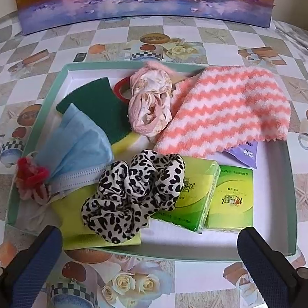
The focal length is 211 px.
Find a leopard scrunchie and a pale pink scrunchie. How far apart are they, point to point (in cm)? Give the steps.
Leopard scrunchie: at (134, 194), depth ≈ 16.8 cm
Pale pink scrunchie: at (149, 104), depth ≈ 19.8 cm
Gap across the image ≈ 8.2 cm
Depth gap = 19.8 - 16.8 = 3.0 cm
Straight-line distance = √(gap across the image² + depth gap²) = √(8.2² + 3.0²) = 8.7 cm
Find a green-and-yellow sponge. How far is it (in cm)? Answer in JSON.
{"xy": [93, 102], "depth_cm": 23.0}
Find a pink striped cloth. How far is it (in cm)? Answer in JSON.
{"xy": [233, 108], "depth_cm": 22.6}
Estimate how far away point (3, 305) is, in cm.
4.2
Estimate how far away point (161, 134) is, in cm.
22.5
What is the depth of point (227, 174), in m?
0.194
